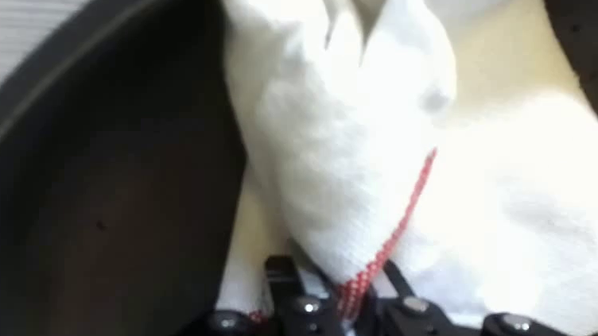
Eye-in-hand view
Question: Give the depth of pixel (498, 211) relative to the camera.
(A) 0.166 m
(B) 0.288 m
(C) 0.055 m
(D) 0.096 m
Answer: A

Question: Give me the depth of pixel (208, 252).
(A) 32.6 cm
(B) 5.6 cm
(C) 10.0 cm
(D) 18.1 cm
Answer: D

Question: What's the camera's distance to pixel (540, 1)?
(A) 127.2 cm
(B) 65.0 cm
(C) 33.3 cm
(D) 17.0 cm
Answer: D

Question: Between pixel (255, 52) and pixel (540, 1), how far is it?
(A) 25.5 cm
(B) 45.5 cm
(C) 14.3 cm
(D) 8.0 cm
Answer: D

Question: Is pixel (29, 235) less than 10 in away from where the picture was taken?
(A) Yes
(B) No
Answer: A

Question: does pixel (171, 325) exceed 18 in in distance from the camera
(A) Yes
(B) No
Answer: B

